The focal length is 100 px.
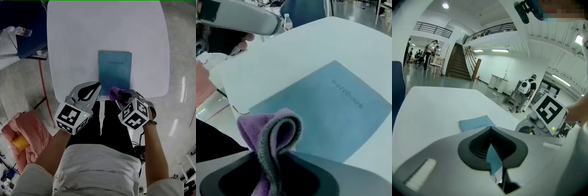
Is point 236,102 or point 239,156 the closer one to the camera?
point 239,156

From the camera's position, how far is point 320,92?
0.591 ft

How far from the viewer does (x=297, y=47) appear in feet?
0.934

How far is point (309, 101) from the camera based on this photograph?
0.170 meters

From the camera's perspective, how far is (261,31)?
89 millimetres

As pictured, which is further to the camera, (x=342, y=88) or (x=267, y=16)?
(x=342, y=88)

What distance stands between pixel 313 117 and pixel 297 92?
0.056 meters

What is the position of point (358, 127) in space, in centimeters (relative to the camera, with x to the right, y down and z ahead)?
(9.9, 4.2, 14.1)

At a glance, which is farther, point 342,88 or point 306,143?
point 342,88

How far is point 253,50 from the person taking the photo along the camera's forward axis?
0.304 meters

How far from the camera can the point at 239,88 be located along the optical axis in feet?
0.682

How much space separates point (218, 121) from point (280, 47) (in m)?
1.161

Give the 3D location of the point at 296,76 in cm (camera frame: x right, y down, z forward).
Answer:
(0.6, -4.6, 21.2)

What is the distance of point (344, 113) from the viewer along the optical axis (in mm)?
155

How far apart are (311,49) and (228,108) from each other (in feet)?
3.809

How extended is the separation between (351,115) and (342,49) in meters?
0.206

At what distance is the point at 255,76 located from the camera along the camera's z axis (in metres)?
0.227

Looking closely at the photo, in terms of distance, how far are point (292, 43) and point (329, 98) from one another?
230 mm

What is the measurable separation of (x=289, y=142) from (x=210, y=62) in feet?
7.534

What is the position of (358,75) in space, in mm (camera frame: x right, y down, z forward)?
(142, -49, 208)

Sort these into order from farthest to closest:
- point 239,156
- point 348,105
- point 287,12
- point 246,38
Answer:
point 287,12, point 348,105, point 246,38, point 239,156

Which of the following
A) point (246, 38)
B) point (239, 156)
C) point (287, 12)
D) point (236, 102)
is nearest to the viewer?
point (239, 156)

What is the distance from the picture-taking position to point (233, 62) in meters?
0.276
